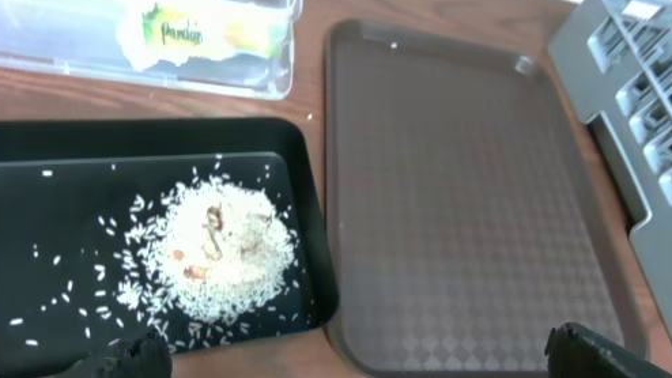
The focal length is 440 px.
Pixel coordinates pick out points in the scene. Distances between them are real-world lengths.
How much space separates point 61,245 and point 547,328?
0.408 metres

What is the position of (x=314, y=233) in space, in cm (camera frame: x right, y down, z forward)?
(-1.7, 3.6, 36.5)

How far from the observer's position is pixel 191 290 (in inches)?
13.31

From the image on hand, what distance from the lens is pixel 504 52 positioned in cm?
57.1

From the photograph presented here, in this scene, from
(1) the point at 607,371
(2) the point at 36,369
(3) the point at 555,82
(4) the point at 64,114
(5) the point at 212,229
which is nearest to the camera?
(1) the point at 607,371

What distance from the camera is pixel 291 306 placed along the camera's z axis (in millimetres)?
350

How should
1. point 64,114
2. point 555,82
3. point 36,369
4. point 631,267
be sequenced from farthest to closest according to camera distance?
point 555,82 > point 631,267 > point 64,114 > point 36,369

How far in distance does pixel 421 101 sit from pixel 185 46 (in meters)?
0.256

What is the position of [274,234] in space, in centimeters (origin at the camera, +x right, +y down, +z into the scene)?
(-5.2, 3.9, 37.6)

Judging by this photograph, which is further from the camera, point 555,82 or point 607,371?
point 555,82

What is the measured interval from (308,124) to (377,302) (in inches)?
7.54

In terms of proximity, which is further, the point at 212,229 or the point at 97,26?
the point at 97,26

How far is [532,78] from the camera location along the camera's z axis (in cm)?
57.6

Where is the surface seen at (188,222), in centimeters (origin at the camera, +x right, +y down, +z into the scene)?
(-12.0, 2.7, 36.5)

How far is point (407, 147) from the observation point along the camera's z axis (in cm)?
46.3

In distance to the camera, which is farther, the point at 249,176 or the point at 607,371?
the point at 249,176

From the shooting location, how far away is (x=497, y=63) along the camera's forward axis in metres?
0.574

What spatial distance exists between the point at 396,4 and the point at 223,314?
46.4 cm

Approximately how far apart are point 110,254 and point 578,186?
0.472 meters

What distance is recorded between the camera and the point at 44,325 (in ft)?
1.003

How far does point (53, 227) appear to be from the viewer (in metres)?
0.341

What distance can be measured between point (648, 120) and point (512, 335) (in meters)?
0.294

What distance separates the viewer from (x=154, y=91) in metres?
0.430
